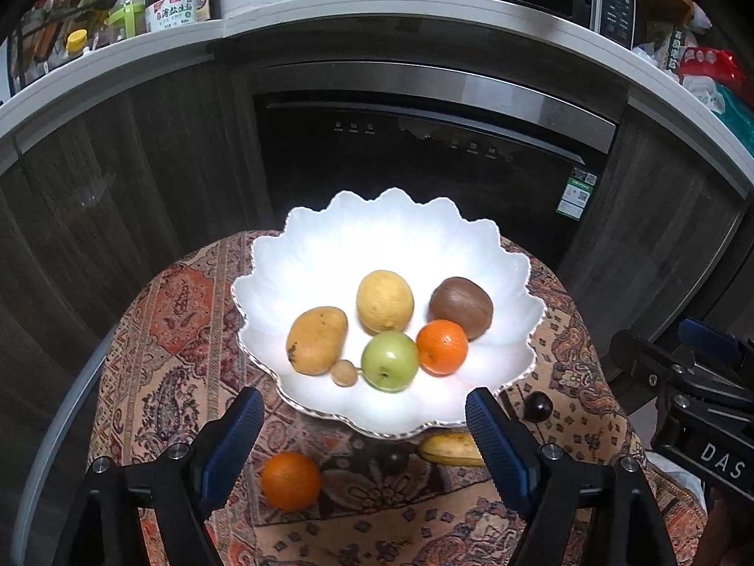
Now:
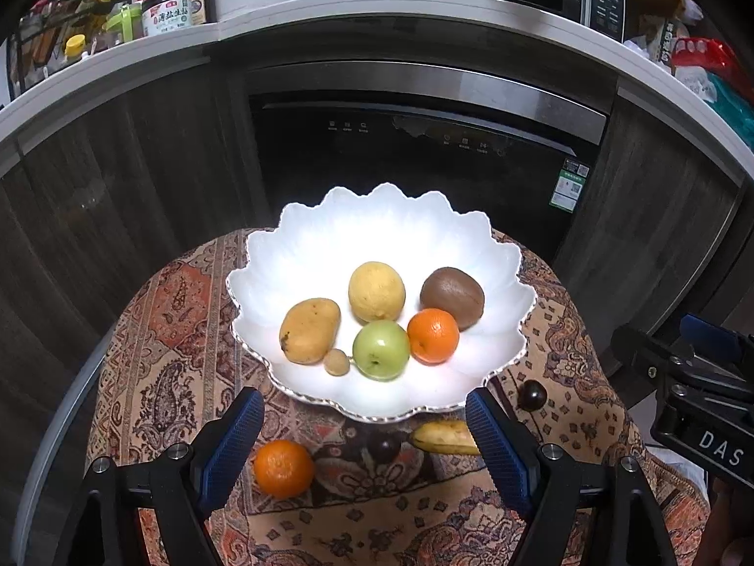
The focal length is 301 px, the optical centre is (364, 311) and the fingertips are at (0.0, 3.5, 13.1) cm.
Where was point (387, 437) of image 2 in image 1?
[395, 449]
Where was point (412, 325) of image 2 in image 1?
[421, 336]
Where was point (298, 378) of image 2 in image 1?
[305, 389]
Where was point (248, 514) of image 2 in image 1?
[255, 525]
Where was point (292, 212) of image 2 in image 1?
[298, 217]
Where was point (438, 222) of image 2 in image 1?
[447, 230]
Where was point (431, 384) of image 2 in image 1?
[440, 396]
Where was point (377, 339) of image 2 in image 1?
[387, 351]
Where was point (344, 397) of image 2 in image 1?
[352, 410]
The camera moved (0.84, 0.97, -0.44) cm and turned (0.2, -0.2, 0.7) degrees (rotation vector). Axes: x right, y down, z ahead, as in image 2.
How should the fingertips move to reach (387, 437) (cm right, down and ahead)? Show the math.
Same point in image 1: (395, 449)
Lens distortion: too large to triangulate
Depth by eye ≈ 21.3 cm
Right of the camera ≈ 1.8 cm
Down from the camera ≈ 9.5 cm
From the fingertips = (right, down, depth) - fingertips = (1.8, 9.5, 21.3) - (0.0, 3.5, 13.1) = (1.8, 6.0, 8.2) cm
Would closing now pinch that exact spot? no
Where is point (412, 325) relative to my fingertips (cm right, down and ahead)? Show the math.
Same point in image 1: (421, 336)
Lens distortion: too large to triangulate
Depth by eye ≈ 25.3 cm
Right of the camera = (x - centre x) · depth / focal length = (412 - 364) · 25.3 / 301 = 4.0 cm
Down from the camera = (y - centre y) · depth / focal length = (325 - 311) · 25.3 / 301 = 1.2 cm
From the fingertips = (right, down, depth) - fingertips = (4.0, 1.2, 25.3) - (0.0, 3.5, 13.1) = (4.0, -2.3, 12.2) cm
Would closing now pinch that exact spot? no
